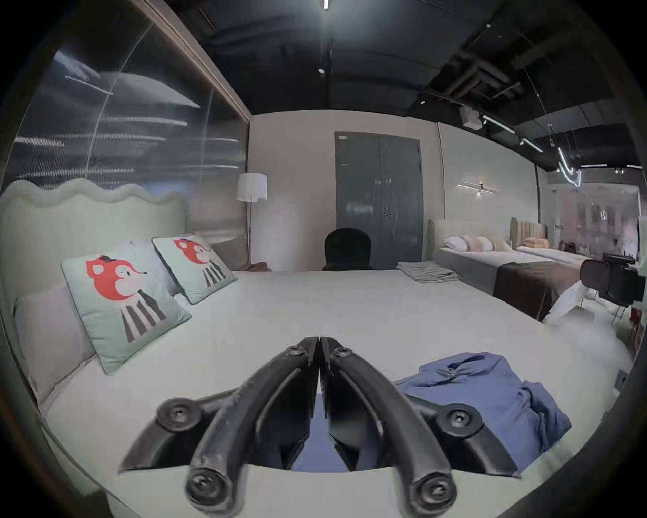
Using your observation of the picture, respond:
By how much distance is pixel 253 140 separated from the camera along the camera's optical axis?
2.53m

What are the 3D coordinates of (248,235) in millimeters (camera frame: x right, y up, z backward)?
(-1104, 341, -2668)

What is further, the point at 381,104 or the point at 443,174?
the point at 443,174

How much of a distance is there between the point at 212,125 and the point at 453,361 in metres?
2.56

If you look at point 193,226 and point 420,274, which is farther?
point 193,226

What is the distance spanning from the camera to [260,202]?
267.1 centimetres

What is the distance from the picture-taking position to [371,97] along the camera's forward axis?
2.10 metres

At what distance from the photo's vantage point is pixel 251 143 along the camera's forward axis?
2540 millimetres

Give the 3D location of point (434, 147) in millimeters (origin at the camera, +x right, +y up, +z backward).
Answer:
(1907, 1920, -2589)

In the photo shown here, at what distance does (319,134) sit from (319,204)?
3.688ft

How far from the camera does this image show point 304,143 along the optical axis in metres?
2.57

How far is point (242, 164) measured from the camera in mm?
2459

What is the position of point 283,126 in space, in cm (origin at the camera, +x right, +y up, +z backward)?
(-62.9, 207.4, -250.8)

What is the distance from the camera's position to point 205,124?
4.585 ft

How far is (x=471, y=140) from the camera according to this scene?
2.51 metres

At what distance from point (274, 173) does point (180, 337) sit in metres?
2.65

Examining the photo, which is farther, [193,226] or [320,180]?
[320,180]

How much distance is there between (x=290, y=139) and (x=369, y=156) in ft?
4.11

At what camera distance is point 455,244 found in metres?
2.38

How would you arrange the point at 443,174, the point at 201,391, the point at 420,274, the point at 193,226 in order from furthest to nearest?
the point at 443,174 → the point at 193,226 → the point at 420,274 → the point at 201,391

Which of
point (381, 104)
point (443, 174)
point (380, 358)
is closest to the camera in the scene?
point (380, 358)

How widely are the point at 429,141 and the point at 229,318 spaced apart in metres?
3.67

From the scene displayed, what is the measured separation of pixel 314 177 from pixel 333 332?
2.54m
